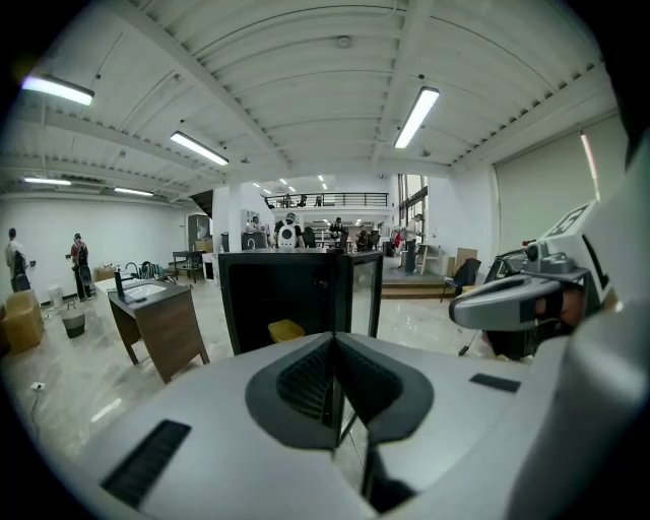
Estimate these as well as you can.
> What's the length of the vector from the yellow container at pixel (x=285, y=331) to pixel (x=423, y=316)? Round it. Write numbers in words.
Two hundred seventeen centimetres
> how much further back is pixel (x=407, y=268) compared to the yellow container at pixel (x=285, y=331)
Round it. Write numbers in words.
Three hundred twenty-one centimetres
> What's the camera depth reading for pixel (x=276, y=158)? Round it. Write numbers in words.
Two hundred sixty-nine centimetres
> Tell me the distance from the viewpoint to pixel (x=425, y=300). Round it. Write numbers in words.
Two hundred fifty-five centimetres
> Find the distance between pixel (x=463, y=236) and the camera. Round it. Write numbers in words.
Two hundred sixty-three centimetres
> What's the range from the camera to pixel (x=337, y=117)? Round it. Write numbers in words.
One hundred seventy-eight centimetres
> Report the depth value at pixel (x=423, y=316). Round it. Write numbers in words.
One hundred ninety-eight centimetres
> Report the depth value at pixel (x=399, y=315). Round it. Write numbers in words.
Two hundred nine centimetres
